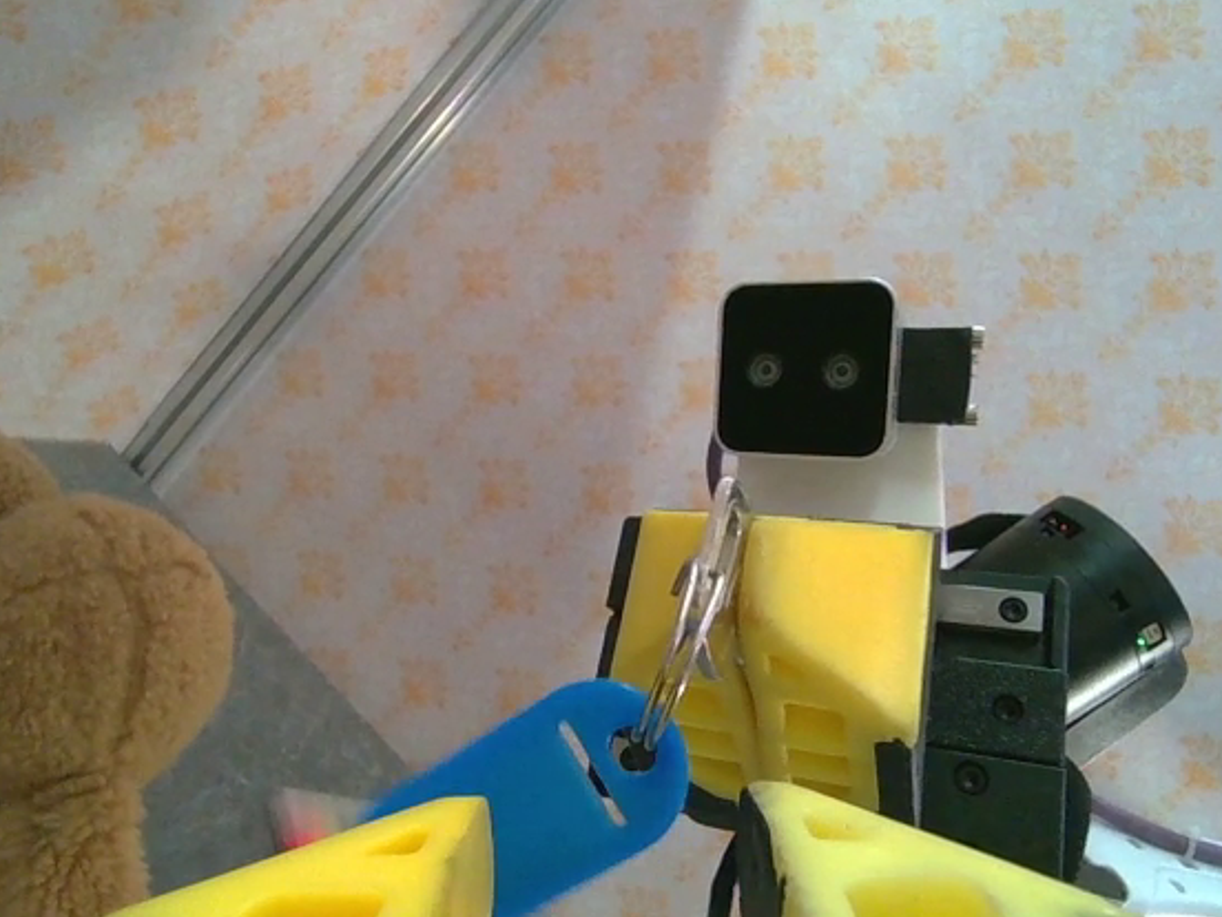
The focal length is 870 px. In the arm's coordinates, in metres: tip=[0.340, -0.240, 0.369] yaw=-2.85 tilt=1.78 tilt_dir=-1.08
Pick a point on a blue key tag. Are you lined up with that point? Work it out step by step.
Blue key tag: at (565, 827)
Going straight down, the gripper lands at: (569, 881)
Gap right in the image ≈ -0.004 m
Gap up in the image ≈ 0.002 m
Image right, in the arm's axes = (cos(yaw), sin(yaw)) = (cos(-2.85), sin(-2.85)) = (-0.958, -0.287)
Image up, in the arm's axes = (-sin(yaw), cos(yaw)) = (0.287, -0.958)
Move = gap right * image right + gap up * image up = -0.004 * (-0.958, -0.287) + 0.002 * (0.287, -0.958) = (0.004, -0.001) m
New position = tip + move = (0.340, -0.240) + (0.004, -0.001) = (0.344, -0.241) m
Distance to move = sqrt(0.004^2 + (-0.001)^2) = 0.004 m
Lined up (within 0.02 m)? 0.004 < 0.02, so yes
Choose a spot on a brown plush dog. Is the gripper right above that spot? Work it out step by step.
Brown plush dog: at (74, 643)
Going straight down, the gripper lands at: (569, 881)
Gap right in the image ≈ -0.110 m
Gap up in the image ≈ 0.195 m
Image right, in the arm's axes = (cos(yaw), sin(yaw)) = (cos(-2.85), sin(-2.85)) = (-0.958, -0.287)
Image up, in the arm's axes = (-sin(yaw), cos(yaw)) = (0.287, -0.958)
Move = gap right * image right + gap up * image up = -0.110 * (-0.958, -0.287) + 0.195 * (0.287, -0.958) = (0.161, -0.155) m
New position = tip + move = (0.340, -0.240) + (0.161, -0.155) = (0.501, -0.395) m
Distance to move = sqrt(0.161^2 + (-0.155)^2) = 0.223 m
Lined up (within 0.02 m)? 0.223 >= 0.02, so no
